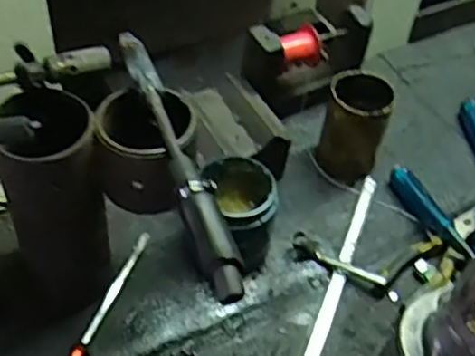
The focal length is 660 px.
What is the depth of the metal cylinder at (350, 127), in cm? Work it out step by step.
Edge pixels: (367, 71), (340, 182)
Real span across the view ≈ 14.1 cm
Apparent span = √((367 - 340)² + (182 - 71)²) = 114 px
Distance from the camera = focal length · real span / apparent span = 660 · 14.1 / 114 = 81.6 cm
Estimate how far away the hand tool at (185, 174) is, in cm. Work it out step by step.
Edge pixels: (137, 38), (235, 301)
Real span across the view ≈ 22.6 cm
Apparent span = √((235 - 137)² + (301 - 38)²) = 281 px
Distance from the camera = focal length · real span / apparent span = 660 · 22.6 / 281 = 53.1 cm
